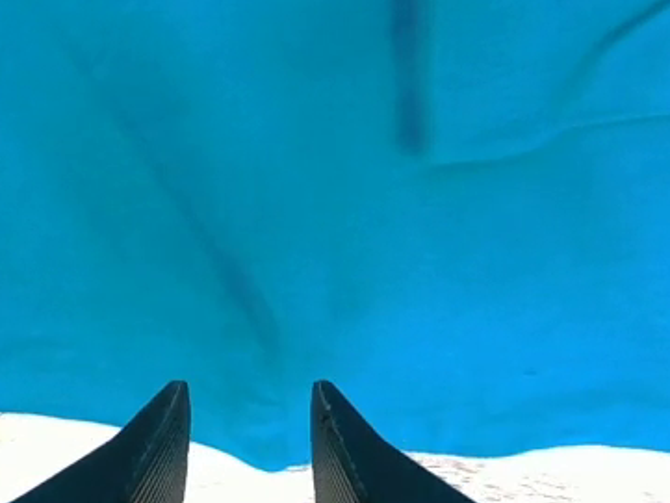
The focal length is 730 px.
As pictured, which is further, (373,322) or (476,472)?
(476,472)

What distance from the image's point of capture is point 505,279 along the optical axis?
16.5 cm

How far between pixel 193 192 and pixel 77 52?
0.035 metres

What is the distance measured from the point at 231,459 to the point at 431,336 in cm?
7.0

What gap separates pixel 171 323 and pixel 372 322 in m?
0.048

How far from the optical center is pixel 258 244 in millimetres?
158

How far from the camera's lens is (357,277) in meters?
0.164

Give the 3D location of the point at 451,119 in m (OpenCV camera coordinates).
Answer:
(0.022, -0.025, 0.143)

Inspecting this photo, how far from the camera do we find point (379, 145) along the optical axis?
5.73 inches

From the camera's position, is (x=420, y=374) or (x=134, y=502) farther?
(x=420, y=374)

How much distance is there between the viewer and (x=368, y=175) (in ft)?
0.489

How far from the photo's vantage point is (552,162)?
5.87 inches

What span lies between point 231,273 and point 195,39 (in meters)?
0.053

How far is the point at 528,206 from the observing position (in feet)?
0.507

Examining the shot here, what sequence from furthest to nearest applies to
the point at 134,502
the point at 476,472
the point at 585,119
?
1. the point at 476,472
2. the point at 585,119
3. the point at 134,502

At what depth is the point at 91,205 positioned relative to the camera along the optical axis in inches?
6.03

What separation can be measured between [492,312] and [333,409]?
0.062 metres

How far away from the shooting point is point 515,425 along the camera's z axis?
0.192 m

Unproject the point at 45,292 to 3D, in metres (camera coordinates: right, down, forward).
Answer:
(-0.069, 0.010, 0.167)

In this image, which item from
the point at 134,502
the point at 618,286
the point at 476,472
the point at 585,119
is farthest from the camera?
the point at 476,472

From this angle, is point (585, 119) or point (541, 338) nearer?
point (585, 119)

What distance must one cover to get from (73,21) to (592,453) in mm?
165

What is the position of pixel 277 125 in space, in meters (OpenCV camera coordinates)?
(-0.011, -0.024, 0.142)
